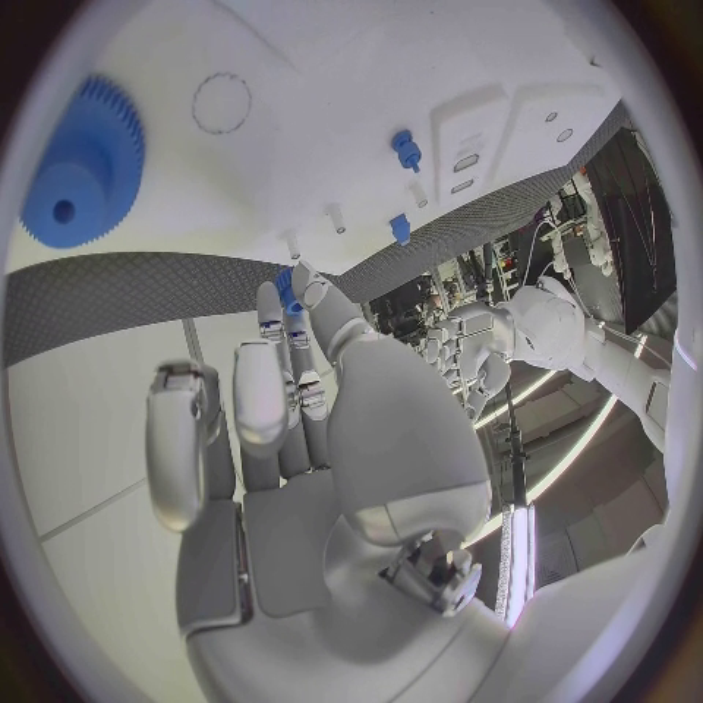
Estimate how far from the lens the spot at pixel (249, 198) is. No need to be exact. 10 centimeters.
Depth estimate for the spot at pixel (232, 276), please. No need to be exact. 18 centimeters.
From this vantage point, how far off is the spot at pixel (381, 176)? No need to be exact. 13 centimeters.
Going by depth from the camera, is the spot at pixel (456, 175) the nearer one relative to the spot at pixel (390, 154)? No.
Measure the spot at pixel (456, 175) to the spot at pixel (381, 176), straight line. No need to be exact. 8 centimeters.
the depth at the spot at pixel (213, 213)? No need to be exact. 9 centimeters.
Looking at this photo, what's the depth of the spot at pixel (236, 148)? No need to be exact. 6 centimeters.
